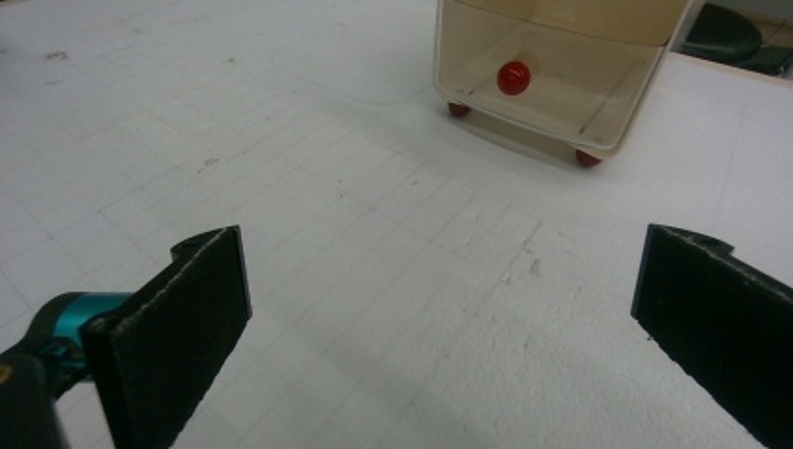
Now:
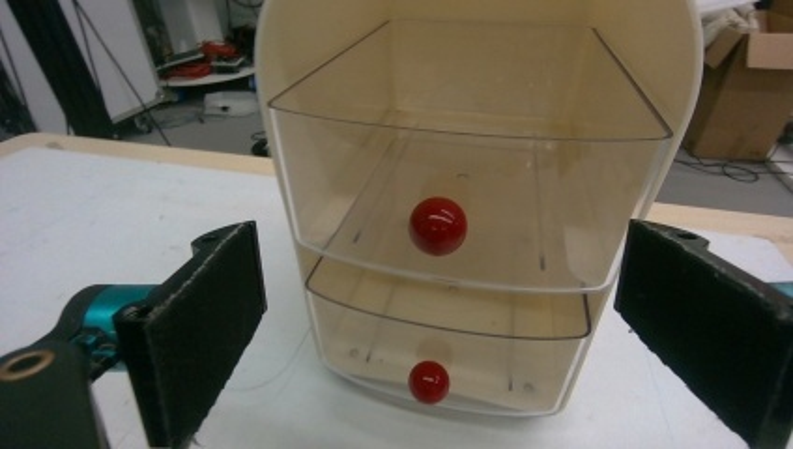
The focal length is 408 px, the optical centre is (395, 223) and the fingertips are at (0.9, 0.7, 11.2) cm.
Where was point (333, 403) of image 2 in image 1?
[434, 125]
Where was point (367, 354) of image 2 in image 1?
[470, 91]
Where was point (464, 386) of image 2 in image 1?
[542, 124]
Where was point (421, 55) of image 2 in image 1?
out of view
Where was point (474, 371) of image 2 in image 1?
[552, 119]
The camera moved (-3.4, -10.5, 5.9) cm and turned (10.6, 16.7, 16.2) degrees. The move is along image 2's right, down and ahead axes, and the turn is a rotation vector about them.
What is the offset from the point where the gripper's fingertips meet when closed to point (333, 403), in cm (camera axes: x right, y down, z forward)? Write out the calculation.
In image 1: (434, 125)
Lens distortion: small
Without the rotation = (434, 125) rotated by (-10.6, -16.7, -16.2) degrees = (297, 210)
Shift in y = 210 - 403 = -193 px
Pixels from centre = 210 - 223 = -13 px
Depth = (focal length * move down - pixels from centre * move ahead) / shift = (408 * (-10.5) - (-13) * 5.9) / (-193) = (-4284 - (-76.7)) / (-193) = -4207.3 / (-193) = 21.8 cm
Right of the camera = (x - centre x) * depth / focal length = (333 - 395) * 21.8 / 408 = -3.3 cm
Down from the camera = (y - centre y) * depth / focal length = (403 - 223) * 21.8 / 408 = 9.6 cm
Offset = (right, down, depth) - fingertips = (-3.3, 9.6, 21.8) - (0.9, 0.7, 11.2) = (-4.2, 8.9, 10.6) cm
If I closed now, would that point be between the fingertips? no
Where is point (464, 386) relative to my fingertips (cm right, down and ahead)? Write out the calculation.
In image 1: (542, 124)
Lens distortion: small
Without the rotation = (542, 124) rotated by (-10.6, -16.7, -16.2) degrees = (396, 186)
Shift in y = 186 - 386 = -200 px
Pixels from centre = 186 - 223 = -37 px
Depth = (focal length * move down - pixels from centre * move ahead) / shift = (408 * (-10.5) - (-37) * 5.9) / (-200) = (-4284 - (-218.3)) / (-200) = -4065.7 / (-200) = 20.3 cm
Right of the camera = (x - centre x) * depth / focal length = (464 - 395) * 20.3 / 408 = 3.4 cm
Down from the camera = (y - centre y) * depth / focal length = (386 - 223) * 20.3 / 408 = 8.1 cm
Offset = (right, down, depth) - fingertips = (3.4, 8.1, 20.3) - (0.9, 0.7, 11.2) = (2.5, 7.4, 9.1) cm
If I closed now, would that point be between the fingertips? no
